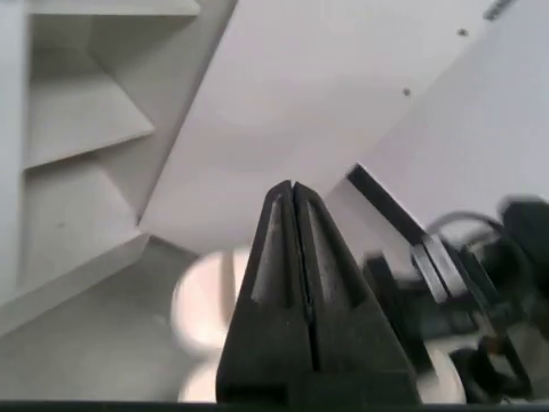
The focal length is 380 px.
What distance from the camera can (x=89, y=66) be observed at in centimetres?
44.0

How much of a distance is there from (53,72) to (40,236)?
0.21m

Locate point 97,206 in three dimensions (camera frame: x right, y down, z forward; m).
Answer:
(-0.257, 0.001, 0.524)

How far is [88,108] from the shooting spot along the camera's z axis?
0.40m

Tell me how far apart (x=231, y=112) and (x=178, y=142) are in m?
0.08

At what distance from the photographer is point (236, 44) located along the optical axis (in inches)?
14.66

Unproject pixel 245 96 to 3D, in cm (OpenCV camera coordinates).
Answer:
(-3.4, -12.2, 41.6)

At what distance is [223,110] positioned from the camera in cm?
42.3

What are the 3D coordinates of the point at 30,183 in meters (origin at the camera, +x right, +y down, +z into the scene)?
(-0.340, -0.031, 0.495)

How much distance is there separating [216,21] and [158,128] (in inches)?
6.12

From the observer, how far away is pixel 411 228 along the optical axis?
4.066ft

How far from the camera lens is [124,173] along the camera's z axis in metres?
0.53

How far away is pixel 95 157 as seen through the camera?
1.833 feet

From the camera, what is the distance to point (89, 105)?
403 mm

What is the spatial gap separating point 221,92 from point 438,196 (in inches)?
37.96

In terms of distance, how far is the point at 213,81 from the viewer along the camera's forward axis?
397mm

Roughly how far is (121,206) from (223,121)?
0.745ft
